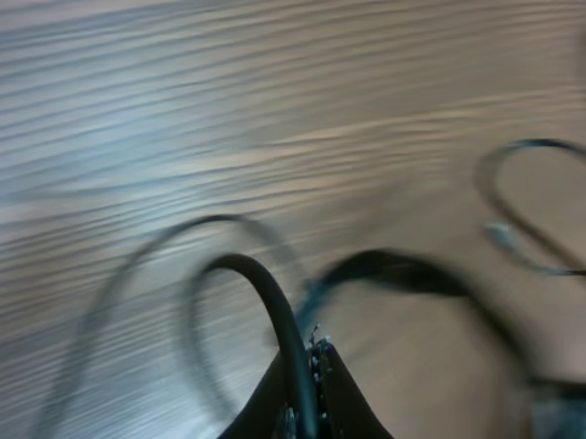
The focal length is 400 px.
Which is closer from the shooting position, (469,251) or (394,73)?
(394,73)

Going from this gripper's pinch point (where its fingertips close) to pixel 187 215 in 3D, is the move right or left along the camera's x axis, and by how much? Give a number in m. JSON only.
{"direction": "left", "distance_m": 0.072}

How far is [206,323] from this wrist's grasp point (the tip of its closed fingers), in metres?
0.183

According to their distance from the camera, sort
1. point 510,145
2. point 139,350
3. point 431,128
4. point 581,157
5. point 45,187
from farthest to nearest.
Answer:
1. point 581,157
2. point 510,145
3. point 431,128
4. point 139,350
5. point 45,187

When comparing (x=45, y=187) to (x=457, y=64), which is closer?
(x=45, y=187)

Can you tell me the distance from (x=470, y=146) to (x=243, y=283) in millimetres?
255

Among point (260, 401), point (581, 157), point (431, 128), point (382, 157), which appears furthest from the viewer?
point (581, 157)

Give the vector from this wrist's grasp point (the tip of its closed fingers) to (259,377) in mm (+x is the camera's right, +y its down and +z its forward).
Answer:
(-28, 77, 185)

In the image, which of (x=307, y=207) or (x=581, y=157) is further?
(x=581, y=157)

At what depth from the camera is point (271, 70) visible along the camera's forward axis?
28.5 cm

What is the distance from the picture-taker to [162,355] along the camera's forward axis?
0.252m

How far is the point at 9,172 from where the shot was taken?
21.8cm

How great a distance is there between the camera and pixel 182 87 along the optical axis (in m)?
0.258

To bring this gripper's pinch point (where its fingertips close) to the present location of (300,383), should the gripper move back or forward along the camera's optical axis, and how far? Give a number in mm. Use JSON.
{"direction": "back", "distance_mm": 22}

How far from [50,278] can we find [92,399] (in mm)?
74

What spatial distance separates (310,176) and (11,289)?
0.640 ft

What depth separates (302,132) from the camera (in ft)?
0.969

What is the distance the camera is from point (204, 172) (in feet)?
0.865

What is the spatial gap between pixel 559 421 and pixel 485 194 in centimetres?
28.5

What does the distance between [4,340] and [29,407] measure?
0.040m

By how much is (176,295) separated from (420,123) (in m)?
0.247

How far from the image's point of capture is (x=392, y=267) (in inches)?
13.07

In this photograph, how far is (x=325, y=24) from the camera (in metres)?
0.304

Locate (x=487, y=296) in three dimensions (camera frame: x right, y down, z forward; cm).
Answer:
(19.4, 7.7, 38.4)

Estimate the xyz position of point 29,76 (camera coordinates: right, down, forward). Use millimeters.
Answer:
(-143, -78, 223)

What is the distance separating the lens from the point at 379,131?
1.070ft

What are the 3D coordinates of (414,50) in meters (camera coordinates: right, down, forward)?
(0.108, -0.150, 0.345)
